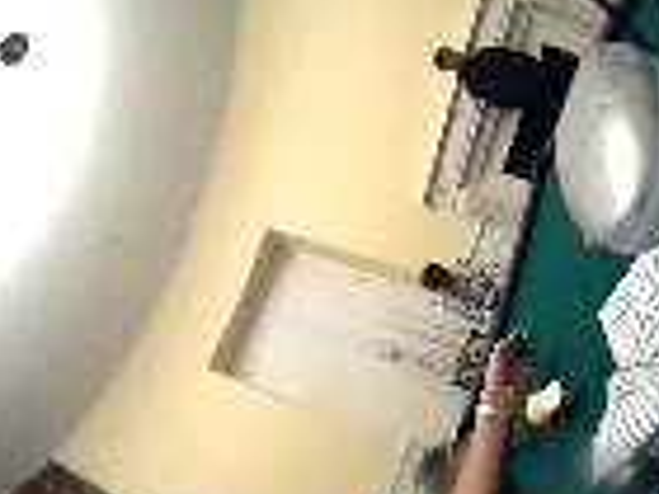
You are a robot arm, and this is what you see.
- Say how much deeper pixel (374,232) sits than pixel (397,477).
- Approximately 3.4 feet.
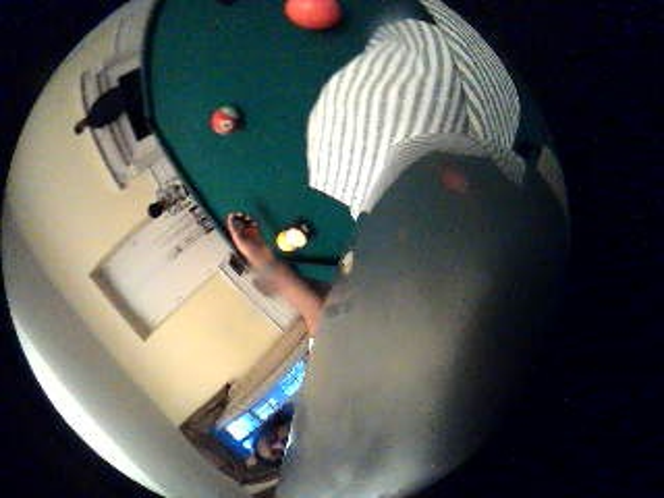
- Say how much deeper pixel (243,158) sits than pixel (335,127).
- Approximately 0.7 feet.
